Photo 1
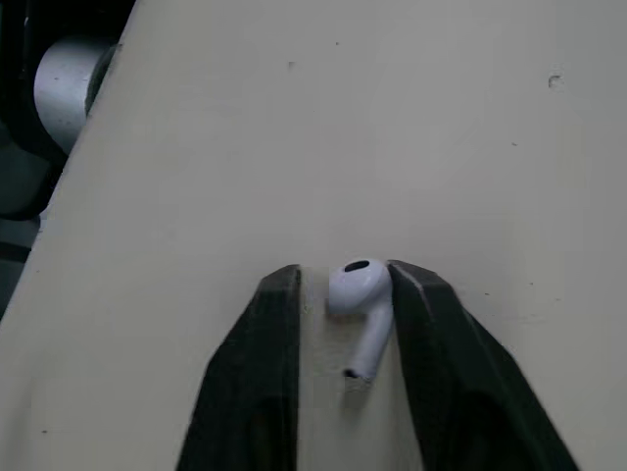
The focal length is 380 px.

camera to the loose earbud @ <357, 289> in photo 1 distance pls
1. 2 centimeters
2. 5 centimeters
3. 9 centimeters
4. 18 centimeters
3.
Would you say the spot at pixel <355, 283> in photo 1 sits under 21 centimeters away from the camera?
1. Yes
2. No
1.
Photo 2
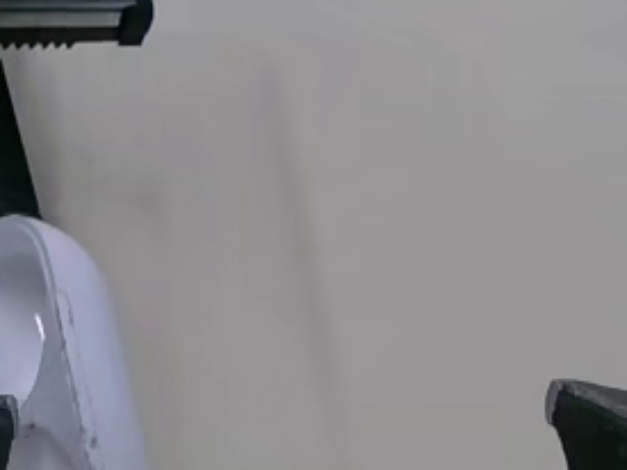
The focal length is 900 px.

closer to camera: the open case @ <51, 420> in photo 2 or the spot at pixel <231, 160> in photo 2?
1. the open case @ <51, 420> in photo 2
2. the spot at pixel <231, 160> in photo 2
1.
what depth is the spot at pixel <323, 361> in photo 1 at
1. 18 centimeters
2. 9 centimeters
2.
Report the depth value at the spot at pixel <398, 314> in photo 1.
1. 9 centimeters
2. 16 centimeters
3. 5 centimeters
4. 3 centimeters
1.
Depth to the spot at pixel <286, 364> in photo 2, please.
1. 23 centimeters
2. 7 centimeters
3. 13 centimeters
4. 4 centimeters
1.
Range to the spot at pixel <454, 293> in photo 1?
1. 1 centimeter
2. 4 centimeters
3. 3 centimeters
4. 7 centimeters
4.
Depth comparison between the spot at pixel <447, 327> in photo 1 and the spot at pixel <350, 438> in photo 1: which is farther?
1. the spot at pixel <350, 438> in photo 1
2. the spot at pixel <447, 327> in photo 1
1.
